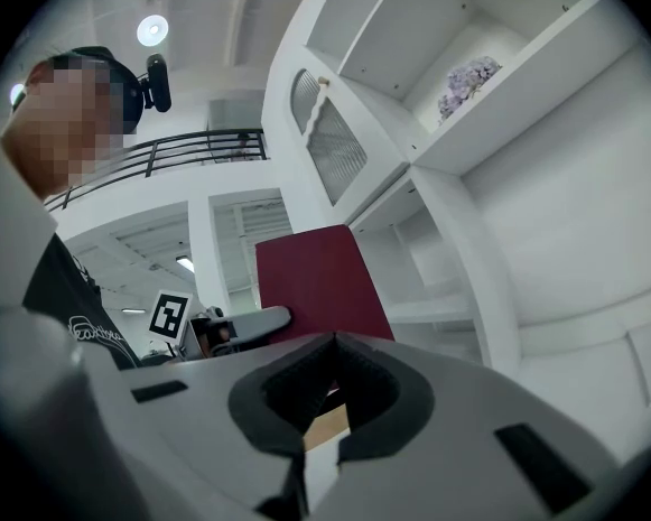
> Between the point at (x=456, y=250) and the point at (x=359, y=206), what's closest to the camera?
point at (x=456, y=250)
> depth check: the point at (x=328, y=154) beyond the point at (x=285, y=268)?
yes
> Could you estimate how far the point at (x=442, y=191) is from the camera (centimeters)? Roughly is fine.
24
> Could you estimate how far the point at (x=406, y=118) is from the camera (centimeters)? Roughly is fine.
32
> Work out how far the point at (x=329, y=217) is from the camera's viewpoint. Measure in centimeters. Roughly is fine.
46
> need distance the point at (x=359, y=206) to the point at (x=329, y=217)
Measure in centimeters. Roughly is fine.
13
